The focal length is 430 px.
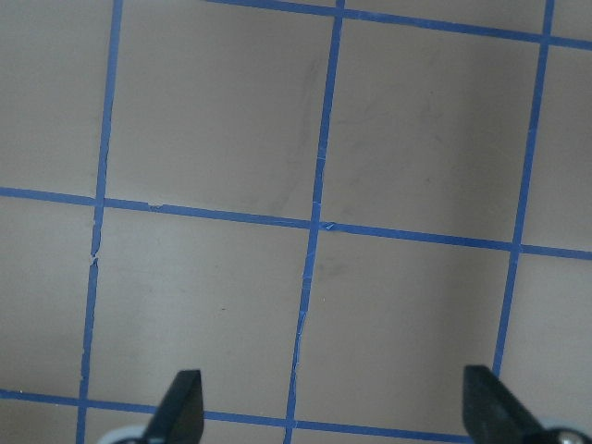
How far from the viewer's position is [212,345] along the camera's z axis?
1.628ft

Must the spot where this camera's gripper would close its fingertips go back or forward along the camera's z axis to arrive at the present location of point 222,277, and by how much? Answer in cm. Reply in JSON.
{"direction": "forward", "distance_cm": 33.0}

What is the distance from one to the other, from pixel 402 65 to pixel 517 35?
134mm

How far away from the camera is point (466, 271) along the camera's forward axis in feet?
1.636

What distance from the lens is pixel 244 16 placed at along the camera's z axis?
0.471 metres

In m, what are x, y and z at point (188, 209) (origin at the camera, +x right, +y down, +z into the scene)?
(-0.123, -0.016, 0.484)

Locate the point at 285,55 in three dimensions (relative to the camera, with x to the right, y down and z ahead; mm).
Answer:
(-13, -186, 475)

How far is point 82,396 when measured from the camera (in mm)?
495

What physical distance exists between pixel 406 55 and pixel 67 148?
391 mm

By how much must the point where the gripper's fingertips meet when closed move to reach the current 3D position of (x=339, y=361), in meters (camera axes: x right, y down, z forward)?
(0.038, 0.103, 0.342)

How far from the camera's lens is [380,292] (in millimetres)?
498

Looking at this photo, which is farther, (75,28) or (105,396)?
(105,396)

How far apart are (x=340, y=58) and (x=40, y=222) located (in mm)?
382

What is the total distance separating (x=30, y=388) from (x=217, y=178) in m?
0.326

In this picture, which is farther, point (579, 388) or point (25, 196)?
point (579, 388)

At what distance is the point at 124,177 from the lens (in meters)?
0.479

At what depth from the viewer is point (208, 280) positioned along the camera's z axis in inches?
19.31

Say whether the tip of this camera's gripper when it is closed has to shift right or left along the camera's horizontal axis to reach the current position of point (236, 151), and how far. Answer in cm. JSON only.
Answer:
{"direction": "left", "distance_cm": 8.0}

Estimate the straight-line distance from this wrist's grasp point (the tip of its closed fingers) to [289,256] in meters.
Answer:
0.332

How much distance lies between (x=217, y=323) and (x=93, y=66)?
31.7cm

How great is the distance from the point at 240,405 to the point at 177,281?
0.536 ft

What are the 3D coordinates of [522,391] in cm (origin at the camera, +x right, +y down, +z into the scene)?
(26.8, 20.1, 51.1)

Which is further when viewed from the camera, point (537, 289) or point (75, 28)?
point (537, 289)

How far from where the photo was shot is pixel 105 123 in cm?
47.5

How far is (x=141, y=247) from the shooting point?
1.593 ft
